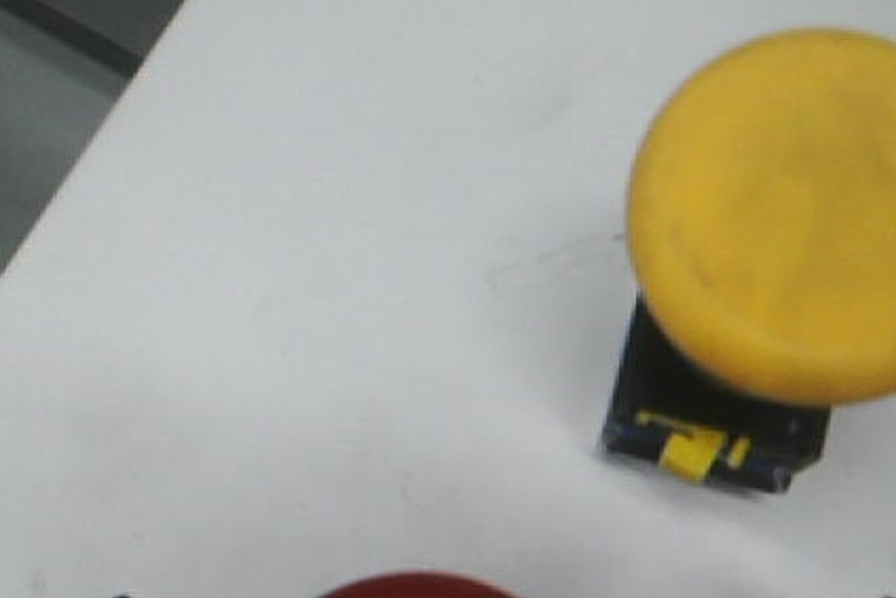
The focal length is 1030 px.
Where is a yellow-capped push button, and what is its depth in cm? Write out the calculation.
Position in the image: (823, 195)
Edge pixels: (822, 30), (822, 404)
Size in the image = 404 - 30 = 374 px
True size ~ 3.8 cm
Distance = focal length * true size / size in the image = 1030 * 3.8 / 374 = 10.5 cm
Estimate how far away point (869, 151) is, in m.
0.10
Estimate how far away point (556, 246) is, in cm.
18.1
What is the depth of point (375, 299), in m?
0.18
